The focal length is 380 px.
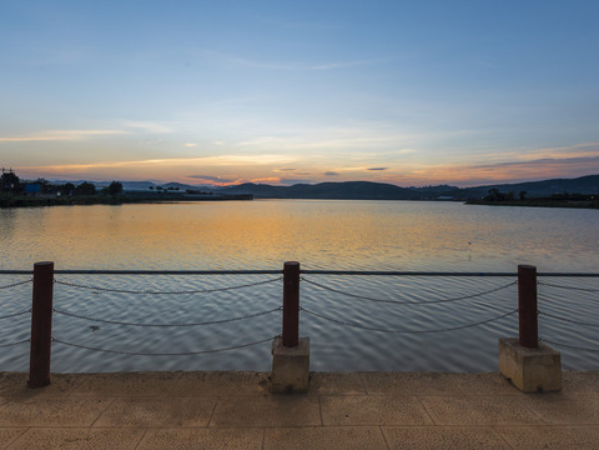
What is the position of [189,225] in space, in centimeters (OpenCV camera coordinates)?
(-1634, 14, 5734)

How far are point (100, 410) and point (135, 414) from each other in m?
0.45

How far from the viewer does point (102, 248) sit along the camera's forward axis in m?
32.0

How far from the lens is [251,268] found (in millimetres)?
23331

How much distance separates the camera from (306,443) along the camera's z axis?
12.6 feet

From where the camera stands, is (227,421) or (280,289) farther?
(280,289)

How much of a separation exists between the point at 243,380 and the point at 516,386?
361cm

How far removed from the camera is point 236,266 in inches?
934

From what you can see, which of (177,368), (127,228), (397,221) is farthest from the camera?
(397,221)

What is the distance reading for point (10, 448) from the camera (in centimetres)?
378

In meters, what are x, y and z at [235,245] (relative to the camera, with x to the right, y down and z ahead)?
(-5.77, 1.88, 34.76)

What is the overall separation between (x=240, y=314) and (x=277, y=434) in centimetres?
941

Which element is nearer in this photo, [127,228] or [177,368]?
[177,368]

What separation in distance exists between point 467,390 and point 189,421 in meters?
3.45

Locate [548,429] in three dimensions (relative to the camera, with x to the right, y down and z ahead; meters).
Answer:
(2.65, 2.17, 4.04)

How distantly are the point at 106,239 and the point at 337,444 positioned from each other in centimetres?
3969

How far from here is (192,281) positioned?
710 inches

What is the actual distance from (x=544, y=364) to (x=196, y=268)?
2024 centimetres

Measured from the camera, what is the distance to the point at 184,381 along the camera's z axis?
5.19m

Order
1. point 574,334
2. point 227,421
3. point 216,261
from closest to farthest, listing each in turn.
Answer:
point 227,421 < point 574,334 < point 216,261

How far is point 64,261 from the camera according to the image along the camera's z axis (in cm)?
2568

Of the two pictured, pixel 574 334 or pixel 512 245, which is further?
pixel 512 245

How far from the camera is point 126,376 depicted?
5.35 metres
